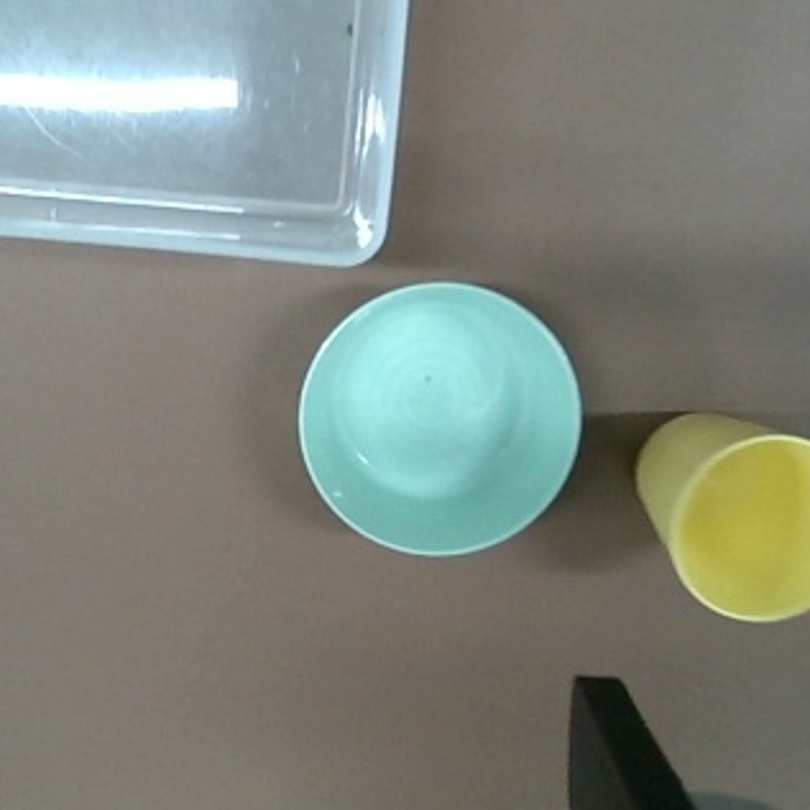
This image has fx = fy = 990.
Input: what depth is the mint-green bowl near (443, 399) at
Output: 46.6 cm
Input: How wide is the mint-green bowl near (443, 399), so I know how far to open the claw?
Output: 12.4 cm
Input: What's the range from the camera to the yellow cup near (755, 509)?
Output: 45.3 cm
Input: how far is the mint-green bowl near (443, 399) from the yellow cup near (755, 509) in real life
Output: 15.1 cm
